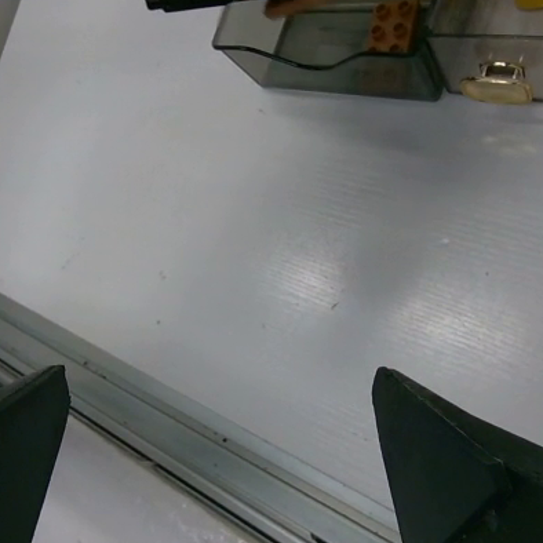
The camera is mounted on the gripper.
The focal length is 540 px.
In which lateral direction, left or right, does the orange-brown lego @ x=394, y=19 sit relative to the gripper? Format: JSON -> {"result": "right"}
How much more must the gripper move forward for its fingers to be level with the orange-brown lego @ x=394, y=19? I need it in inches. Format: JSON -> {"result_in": 13}
